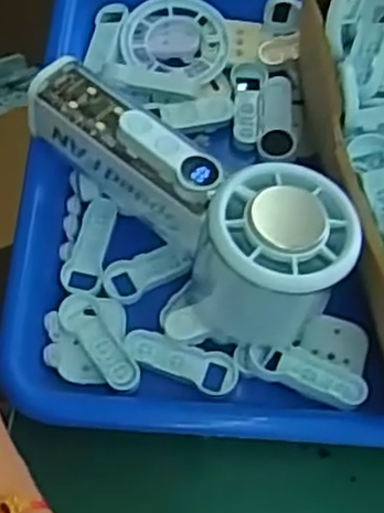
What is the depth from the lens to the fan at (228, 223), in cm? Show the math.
Edges: (27, 110), (355, 266)
True size parallel to the image plane ≈ 15.1 cm
Apparent size = sqrt((355 - 27)^2 + (266 - 110)^2) = 363 px
Focal length ≈ 780 px
Distance = focal length * true size / apparent size = 780 * 15.1 / 363 = 32.4 cm
